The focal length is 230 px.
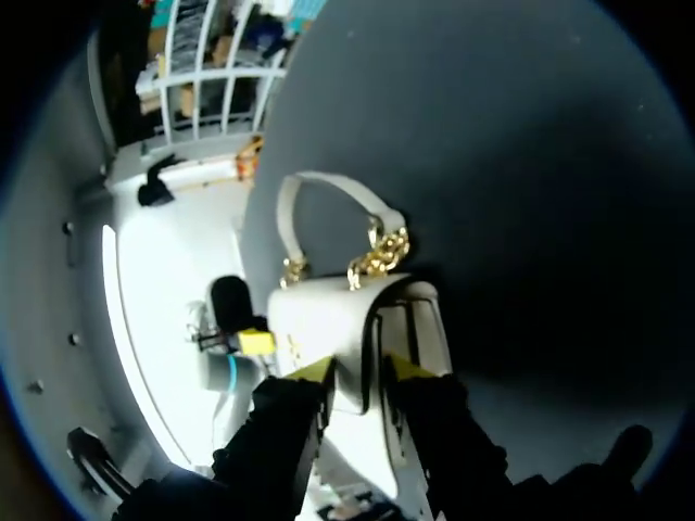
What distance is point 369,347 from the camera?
0.095 m

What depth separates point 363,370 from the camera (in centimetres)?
9.4

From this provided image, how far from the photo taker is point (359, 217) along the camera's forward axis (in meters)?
0.154

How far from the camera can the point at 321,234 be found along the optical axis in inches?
8.14

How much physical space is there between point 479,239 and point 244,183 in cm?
333.2

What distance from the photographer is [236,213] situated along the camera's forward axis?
261.1 cm

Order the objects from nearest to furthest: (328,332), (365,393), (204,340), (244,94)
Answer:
(365,393) < (328,332) < (204,340) < (244,94)

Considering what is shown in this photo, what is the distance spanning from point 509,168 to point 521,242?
0.095ft

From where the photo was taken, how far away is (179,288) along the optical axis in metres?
2.050

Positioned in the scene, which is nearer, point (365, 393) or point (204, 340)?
point (365, 393)

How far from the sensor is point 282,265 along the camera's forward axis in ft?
1.116

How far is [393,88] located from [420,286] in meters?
0.111

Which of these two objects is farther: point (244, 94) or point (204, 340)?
point (244, 94)

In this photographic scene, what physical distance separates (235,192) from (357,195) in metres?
3.172

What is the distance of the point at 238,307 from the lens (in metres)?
0.312

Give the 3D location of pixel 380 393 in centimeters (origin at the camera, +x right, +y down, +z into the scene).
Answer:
(1.0, 5.4, 9.0)

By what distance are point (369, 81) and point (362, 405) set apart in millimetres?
181

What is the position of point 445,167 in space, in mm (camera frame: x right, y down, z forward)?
(40, -46, 92)

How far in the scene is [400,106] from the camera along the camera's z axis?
0.101m

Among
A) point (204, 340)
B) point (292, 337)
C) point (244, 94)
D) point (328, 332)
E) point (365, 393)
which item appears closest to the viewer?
point (365, 393)

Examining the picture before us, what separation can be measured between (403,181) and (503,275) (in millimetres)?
70

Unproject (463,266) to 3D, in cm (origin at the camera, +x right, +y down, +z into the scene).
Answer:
(4.8, -0.2, 9.9)

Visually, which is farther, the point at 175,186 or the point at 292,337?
the point at 175,186
